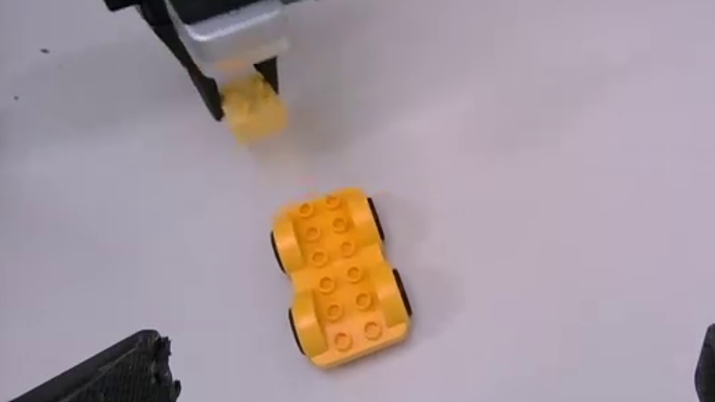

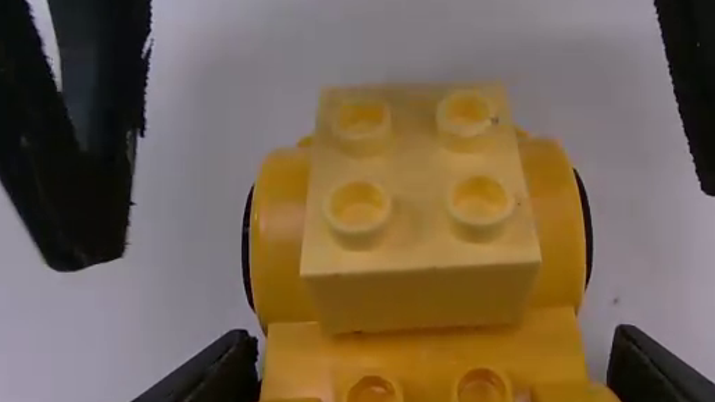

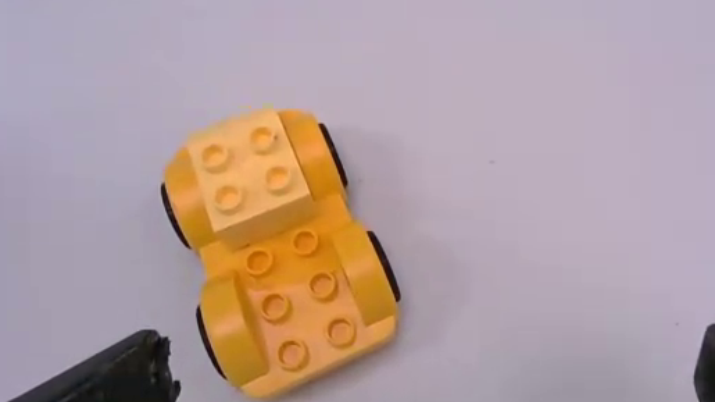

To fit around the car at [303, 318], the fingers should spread five centimetres.
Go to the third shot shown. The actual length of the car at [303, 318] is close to nine centimetres.
